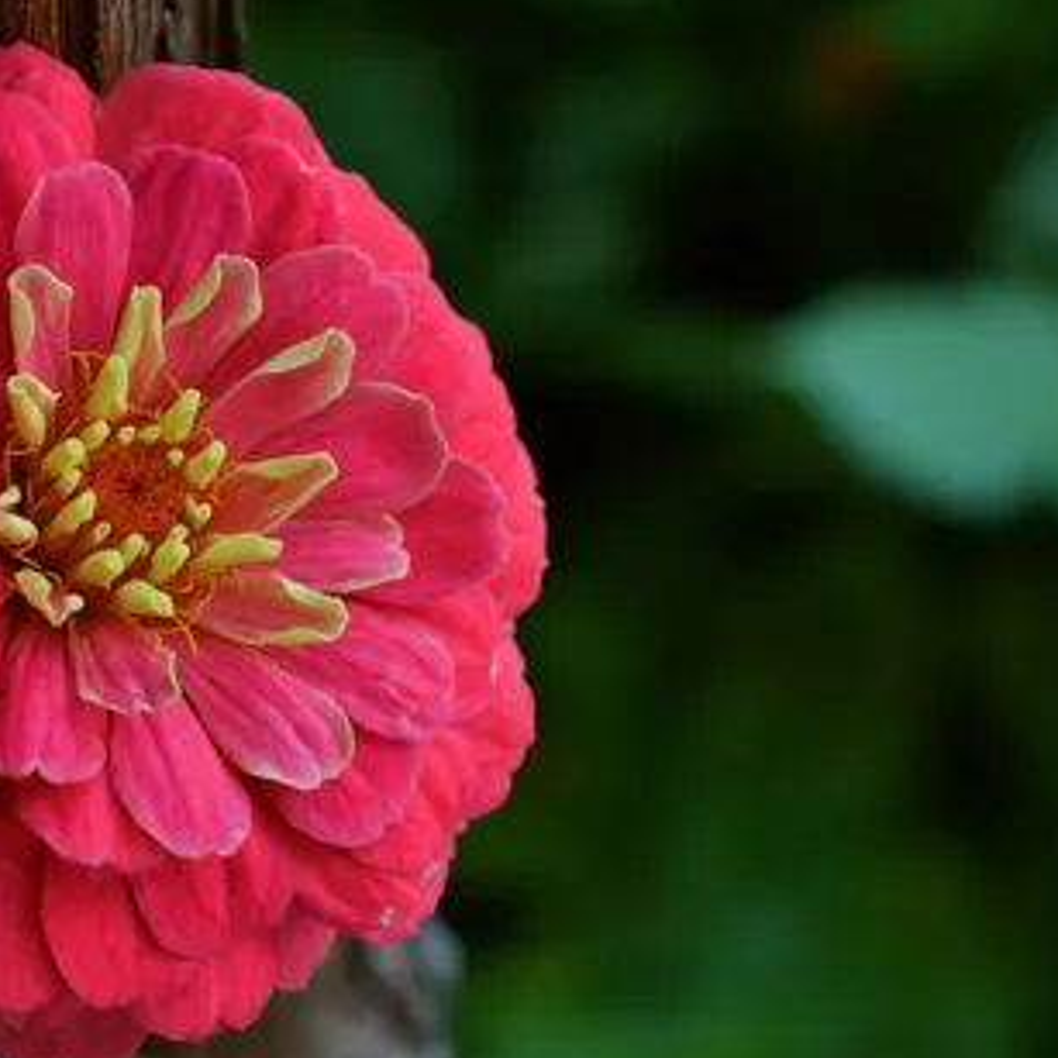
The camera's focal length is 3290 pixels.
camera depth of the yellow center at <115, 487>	26.4 centimetres.
